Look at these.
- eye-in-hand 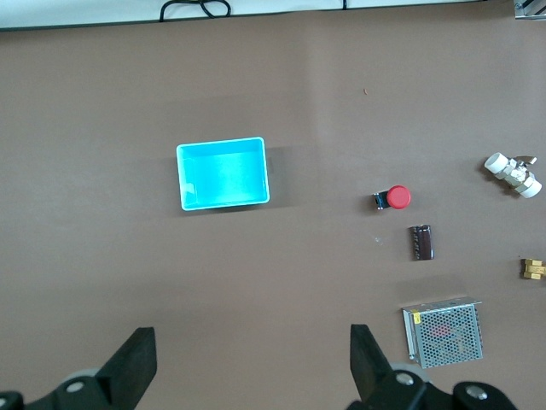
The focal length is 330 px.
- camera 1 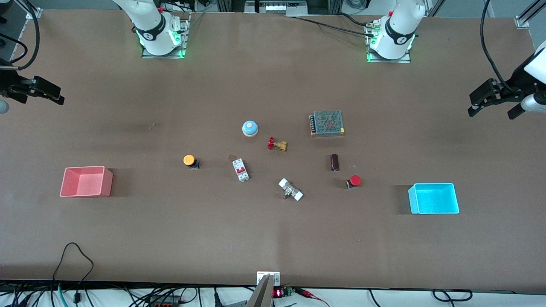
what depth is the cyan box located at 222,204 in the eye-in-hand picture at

59.4cm

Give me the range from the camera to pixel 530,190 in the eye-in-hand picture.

58.4cm

